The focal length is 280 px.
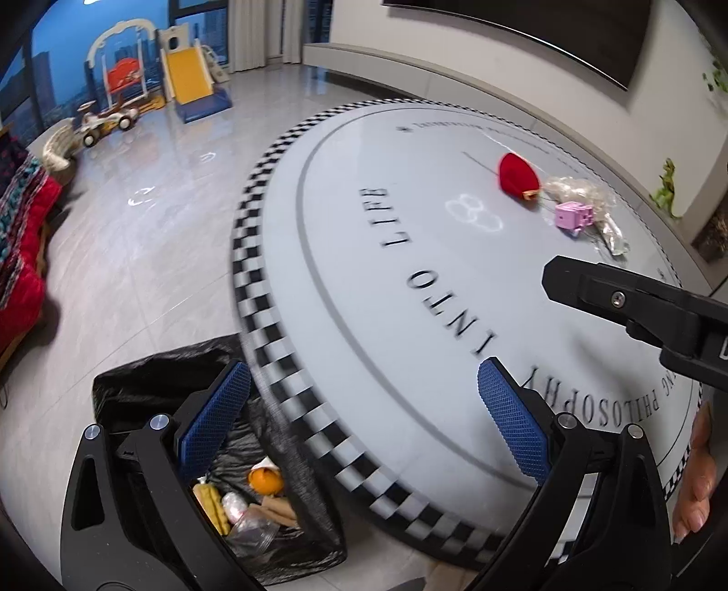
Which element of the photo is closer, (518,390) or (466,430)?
(518,390)

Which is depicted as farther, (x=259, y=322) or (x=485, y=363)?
(x=259, y=322)

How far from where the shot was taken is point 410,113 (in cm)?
40.8

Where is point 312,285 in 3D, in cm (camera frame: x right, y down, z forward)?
(-3.5, -0.3, 18.1)

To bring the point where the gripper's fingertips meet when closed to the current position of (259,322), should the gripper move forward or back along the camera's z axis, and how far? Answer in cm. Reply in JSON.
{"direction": "forward", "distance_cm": 2.9}

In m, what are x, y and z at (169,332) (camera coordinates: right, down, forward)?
(-0.467, 0.098, 0.540)

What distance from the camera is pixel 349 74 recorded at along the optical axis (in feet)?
5.142

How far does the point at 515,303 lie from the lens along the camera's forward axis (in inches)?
7.61

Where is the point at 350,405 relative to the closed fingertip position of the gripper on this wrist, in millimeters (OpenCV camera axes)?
(-8, 26, 9)

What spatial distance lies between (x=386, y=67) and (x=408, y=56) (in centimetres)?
30.2

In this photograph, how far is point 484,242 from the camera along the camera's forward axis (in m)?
0.228

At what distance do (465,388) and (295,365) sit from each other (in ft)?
0.325

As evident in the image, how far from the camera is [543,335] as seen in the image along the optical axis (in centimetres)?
17.9

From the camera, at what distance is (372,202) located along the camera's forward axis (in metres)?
0.240

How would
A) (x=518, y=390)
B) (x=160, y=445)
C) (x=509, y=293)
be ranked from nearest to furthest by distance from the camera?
(x=160, y=445)
(x=518, y=390)
(x=509, y=293)

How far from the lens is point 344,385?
5.72 inches

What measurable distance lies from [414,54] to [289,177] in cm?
186.7

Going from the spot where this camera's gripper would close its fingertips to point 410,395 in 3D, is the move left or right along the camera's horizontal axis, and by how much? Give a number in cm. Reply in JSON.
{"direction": "right", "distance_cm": 2.4}

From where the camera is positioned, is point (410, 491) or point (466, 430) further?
point (466, 430)

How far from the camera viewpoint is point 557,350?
0.567 ft

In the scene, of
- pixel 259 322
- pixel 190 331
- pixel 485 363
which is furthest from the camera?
pixel 190 331

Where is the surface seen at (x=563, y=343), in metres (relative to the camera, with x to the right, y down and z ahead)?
(0.154, 0.041, 0.177)

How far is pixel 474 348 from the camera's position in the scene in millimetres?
167

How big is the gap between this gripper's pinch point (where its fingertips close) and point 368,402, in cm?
2.7

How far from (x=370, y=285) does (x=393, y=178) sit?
5.48 inches

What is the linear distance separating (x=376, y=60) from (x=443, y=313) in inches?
71.79

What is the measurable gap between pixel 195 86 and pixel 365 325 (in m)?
2.354
